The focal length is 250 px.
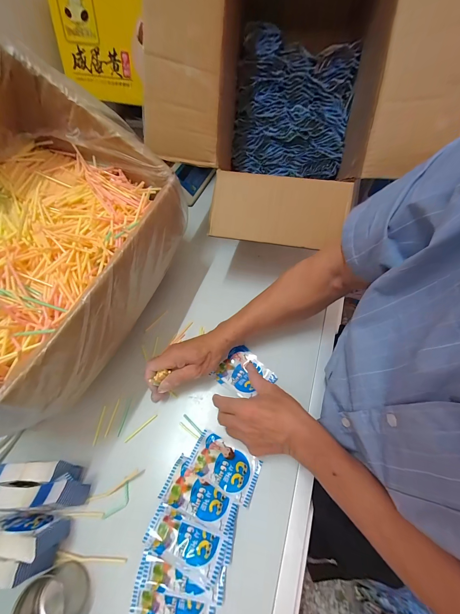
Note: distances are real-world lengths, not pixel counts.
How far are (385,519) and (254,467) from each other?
0.17m

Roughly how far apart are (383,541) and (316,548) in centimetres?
21.4

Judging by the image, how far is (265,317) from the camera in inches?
15.64

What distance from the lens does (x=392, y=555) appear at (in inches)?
10.01

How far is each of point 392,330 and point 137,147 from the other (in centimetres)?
44.6

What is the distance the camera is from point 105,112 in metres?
0.39

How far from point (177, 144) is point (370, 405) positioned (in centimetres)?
48.4

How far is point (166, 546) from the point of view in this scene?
31.6 cm

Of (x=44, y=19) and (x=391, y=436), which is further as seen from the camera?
(x=44, y=19)

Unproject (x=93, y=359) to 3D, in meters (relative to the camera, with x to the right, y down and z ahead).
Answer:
(-0.200, 0.076, 0.359)

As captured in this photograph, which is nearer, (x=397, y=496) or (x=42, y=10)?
(x=397, y=496)

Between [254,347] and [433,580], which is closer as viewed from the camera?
[433,580]

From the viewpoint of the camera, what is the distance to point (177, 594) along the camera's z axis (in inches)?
11.89

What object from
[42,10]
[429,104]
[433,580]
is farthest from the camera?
[42,10]

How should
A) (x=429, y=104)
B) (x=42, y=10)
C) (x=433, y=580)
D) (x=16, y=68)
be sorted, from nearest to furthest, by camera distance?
(x=433, y=580) < (x=16, y=68) < (x=429, y=104) < (x=42, y=10)

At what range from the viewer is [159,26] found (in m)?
0.40

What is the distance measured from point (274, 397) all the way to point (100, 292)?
0.27 metres

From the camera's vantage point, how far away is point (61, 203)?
15.38 inches

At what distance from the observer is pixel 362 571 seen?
14.13 inches

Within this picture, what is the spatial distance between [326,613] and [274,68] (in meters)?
1.48

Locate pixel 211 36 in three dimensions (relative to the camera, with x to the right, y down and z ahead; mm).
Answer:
(-31, -449, 409)

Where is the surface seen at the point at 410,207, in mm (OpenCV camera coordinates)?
(169, -93, 230)

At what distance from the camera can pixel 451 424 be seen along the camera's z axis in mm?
180
